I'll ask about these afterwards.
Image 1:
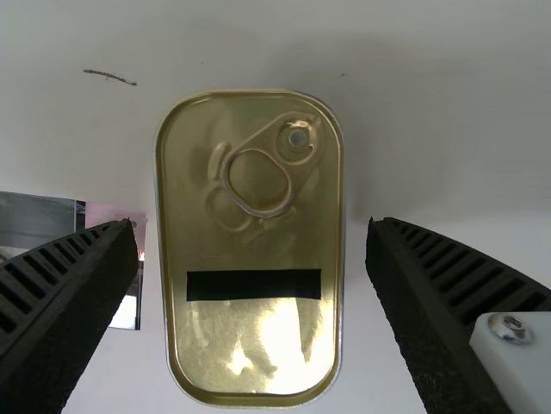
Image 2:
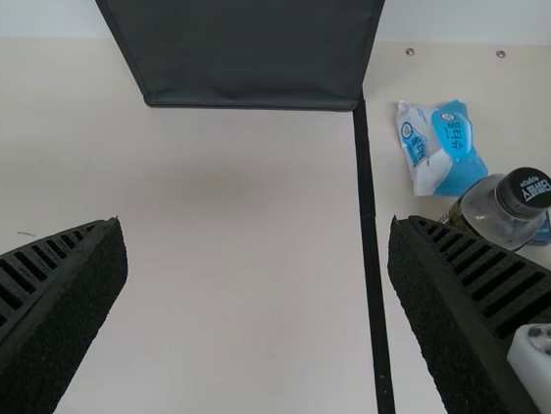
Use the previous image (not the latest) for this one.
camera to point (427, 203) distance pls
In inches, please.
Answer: 5.9 inches
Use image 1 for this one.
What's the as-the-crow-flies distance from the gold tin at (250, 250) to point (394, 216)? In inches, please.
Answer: 3.0 inches
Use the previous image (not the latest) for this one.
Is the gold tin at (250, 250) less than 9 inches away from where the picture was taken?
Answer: Yes
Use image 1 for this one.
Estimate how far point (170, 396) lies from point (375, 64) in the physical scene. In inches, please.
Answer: 7.3 inches
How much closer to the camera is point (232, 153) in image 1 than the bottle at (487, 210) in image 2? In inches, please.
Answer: 8.8 inches
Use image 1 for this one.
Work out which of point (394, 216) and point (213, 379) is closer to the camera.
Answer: Point (213, 379)
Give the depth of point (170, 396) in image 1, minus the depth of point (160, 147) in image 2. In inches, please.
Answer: -13.5 inches
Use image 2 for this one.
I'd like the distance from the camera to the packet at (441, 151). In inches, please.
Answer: 17.0 inches
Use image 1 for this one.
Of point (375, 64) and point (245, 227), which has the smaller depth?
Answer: Point (245, 227)
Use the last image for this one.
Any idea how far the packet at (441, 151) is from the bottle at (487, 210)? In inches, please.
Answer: 4.9 inches
